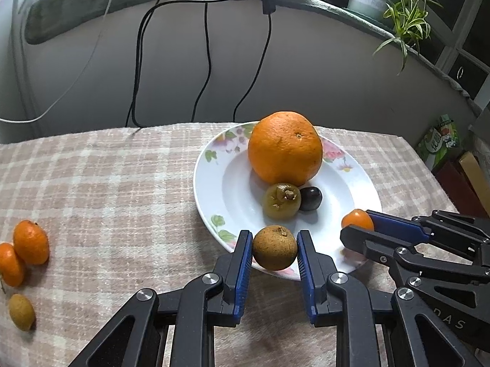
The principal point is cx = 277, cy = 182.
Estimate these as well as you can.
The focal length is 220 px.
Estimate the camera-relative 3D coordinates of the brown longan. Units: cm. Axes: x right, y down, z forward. [0.0, 3.3, 10.5]
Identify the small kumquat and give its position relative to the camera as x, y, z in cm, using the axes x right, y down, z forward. [5.9, 2.9, 14.9]
